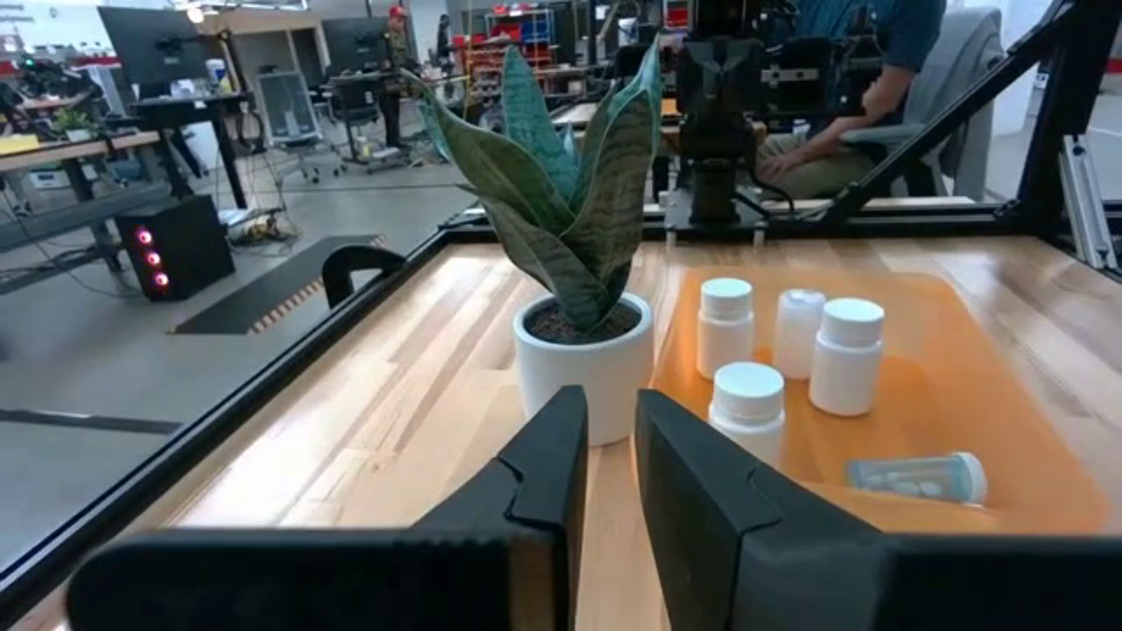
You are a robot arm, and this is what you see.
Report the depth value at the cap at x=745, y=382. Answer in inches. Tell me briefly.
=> The range from the camera to the cap at x=745, y=382 is 11.6 in.
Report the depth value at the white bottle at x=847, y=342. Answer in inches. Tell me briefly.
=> The range from the camera to the white bottle at x=847, y=342 is 13.9 in.
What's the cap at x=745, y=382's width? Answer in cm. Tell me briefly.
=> The width across the cap at x=745, y=382 works out to 3.4 cm.
